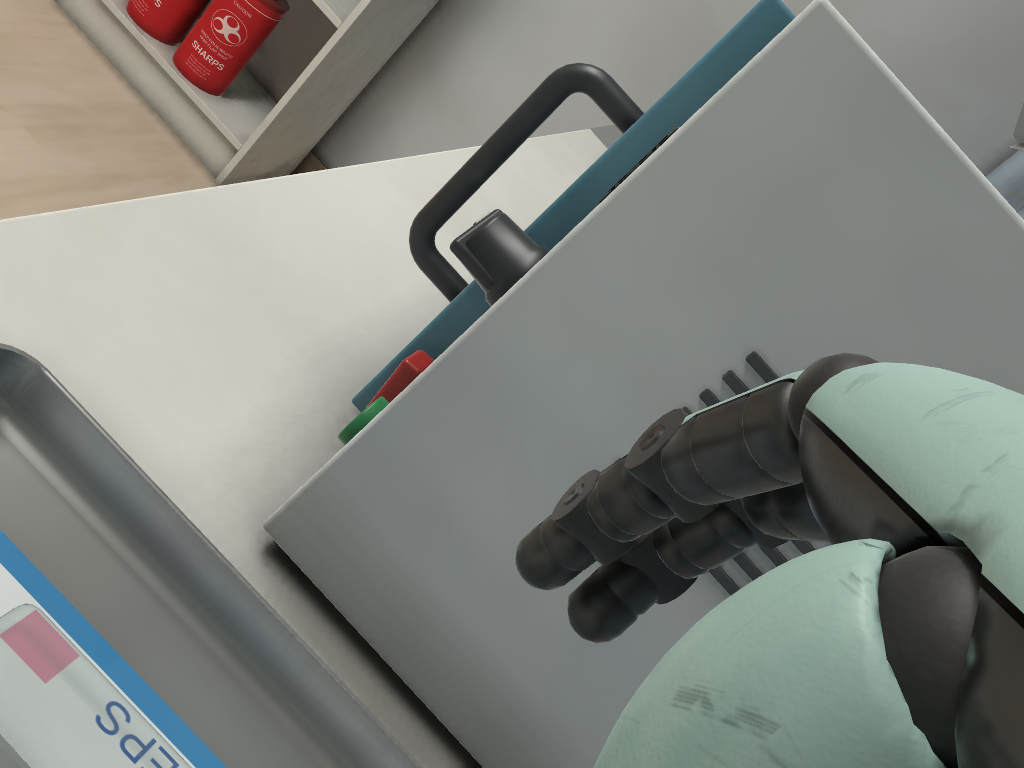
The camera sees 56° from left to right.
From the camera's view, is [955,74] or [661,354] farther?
[955,74]

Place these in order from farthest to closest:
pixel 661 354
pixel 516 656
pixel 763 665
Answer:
1. pixel 516 656
2. pixel 661 354
3. pixel 763 665

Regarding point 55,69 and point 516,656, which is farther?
point 55,69

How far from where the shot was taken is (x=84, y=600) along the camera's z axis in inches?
10.76

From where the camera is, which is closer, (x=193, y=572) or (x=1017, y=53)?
(x=193, y=572)

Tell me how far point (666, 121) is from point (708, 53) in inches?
1.06

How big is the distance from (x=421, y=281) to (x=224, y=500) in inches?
10.79

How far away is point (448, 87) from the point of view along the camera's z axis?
2452 mm

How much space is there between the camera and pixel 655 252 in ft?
0.892

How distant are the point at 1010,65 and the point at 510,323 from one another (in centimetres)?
221.4

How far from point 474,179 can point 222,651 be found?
7.95 inches

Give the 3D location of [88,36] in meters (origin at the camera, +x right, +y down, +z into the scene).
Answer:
(-1.018, -0.835, 2.315)

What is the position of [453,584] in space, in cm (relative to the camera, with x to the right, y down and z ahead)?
(-1.9, 6.7, 32.1)

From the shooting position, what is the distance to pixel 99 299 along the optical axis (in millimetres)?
366

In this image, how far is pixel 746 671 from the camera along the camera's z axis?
0.248 feet

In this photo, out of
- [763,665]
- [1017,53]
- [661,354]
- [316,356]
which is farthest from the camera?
[1017,53]

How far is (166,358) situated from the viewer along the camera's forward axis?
1.220 feet

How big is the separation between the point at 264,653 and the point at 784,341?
0.181 meters

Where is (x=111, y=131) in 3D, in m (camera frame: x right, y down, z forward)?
(-0.883, -0.556, 2.123)

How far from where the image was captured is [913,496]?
83mm

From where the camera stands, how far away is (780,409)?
0.124 metres

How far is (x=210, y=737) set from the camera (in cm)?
27.4

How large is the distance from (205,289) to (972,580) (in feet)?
1.282
